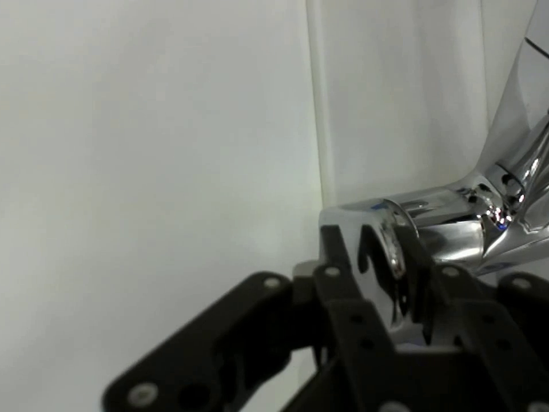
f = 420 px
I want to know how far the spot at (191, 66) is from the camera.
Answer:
249 millimetres, roughly.
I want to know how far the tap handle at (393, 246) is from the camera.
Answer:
164 millimetres, roughly.
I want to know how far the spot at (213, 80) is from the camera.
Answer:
255 millimetres, roughly.
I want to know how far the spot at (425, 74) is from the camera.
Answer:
318 millimetres, roughly.
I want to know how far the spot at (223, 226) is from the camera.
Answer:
260 millimetres, roughly.
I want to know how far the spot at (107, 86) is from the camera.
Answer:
228 millimetres, roughly.
